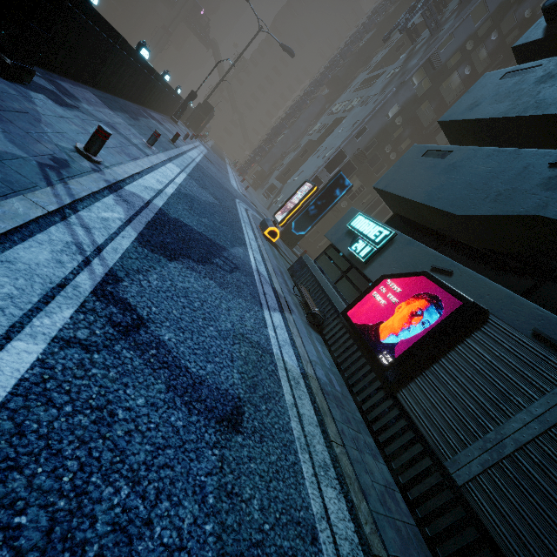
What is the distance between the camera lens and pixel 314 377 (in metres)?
5.23

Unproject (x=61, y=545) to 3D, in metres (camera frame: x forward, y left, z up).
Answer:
(1.37, 1.07, -1.32)

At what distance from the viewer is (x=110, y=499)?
64.9 inches

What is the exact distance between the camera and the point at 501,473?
3600mm

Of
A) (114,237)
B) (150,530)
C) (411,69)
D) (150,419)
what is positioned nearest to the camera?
(150,530)

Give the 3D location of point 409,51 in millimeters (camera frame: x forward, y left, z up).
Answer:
(25078, -11795, 20415)

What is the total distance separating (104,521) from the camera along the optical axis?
5.10 feet

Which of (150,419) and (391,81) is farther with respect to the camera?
(391,81)

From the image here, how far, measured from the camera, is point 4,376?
1.71m

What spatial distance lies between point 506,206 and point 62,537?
790cm

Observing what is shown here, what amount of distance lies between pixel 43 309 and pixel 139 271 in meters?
1.42

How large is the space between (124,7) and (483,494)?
9891cm

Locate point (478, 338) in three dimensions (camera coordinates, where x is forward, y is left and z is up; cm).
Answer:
(473, -340, -101)

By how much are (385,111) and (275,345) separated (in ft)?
84.8

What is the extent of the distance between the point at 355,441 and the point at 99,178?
239 inches

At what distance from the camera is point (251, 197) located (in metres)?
25.1

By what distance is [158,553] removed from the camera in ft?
5.34

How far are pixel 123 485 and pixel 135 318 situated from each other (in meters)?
1.55

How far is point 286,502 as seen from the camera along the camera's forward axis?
2.59 meters

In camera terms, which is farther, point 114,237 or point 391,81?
point 391,81

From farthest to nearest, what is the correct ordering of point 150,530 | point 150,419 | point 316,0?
point 316,0, point 150,419, point 150,530

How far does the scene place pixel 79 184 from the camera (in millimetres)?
4086

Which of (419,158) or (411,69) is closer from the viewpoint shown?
(419,158)
